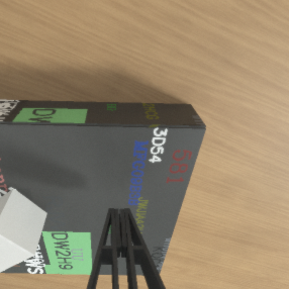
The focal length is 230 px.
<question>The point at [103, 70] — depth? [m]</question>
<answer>0.122</answer>
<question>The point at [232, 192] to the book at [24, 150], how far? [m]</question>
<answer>0.147</answer>
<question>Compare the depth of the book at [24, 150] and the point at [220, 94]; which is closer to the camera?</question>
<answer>book at [24, 150]</answer>
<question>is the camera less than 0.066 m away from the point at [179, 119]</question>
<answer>no</answer>
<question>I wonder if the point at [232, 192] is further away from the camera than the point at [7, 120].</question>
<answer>yes</answer>
